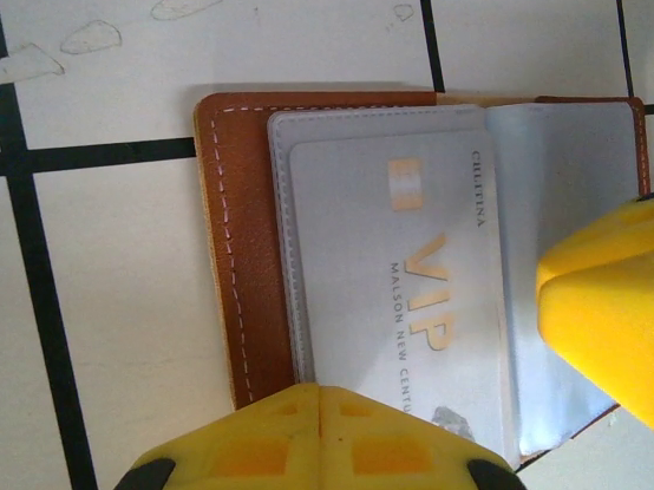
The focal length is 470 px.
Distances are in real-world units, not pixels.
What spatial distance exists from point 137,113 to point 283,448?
0.064m

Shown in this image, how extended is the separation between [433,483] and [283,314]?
0.045 m

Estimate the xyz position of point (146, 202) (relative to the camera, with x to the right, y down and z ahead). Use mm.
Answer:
(-34, -8, 85)

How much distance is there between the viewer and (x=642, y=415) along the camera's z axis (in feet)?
0.297

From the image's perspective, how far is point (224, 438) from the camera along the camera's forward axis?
0.230 feet

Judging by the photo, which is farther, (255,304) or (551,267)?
(551,267)

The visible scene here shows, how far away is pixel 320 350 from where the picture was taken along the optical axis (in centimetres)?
9.6

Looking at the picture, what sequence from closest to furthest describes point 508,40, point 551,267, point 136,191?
point 136,191
point 551,267
point 508,40

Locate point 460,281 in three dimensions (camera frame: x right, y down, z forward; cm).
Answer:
(3.2, 0.9, 11.3)

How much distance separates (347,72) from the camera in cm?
11.0

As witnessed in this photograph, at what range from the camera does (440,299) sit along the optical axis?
110 millimetres

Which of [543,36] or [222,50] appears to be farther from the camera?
[543,36]

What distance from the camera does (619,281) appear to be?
9.2cm

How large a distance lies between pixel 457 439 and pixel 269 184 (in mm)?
56

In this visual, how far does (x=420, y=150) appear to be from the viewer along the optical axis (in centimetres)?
10.8

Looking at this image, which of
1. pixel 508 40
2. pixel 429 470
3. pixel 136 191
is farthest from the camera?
pixel 508 40

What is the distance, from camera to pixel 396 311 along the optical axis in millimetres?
104

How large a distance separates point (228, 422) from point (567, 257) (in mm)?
90

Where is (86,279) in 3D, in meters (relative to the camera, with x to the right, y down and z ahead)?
(-0.042, 0.006, 0.080)

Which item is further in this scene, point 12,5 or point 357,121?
point 357,121

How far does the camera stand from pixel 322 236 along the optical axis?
95mm

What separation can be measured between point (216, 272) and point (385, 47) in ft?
0.231

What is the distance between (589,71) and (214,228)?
0.483 feet
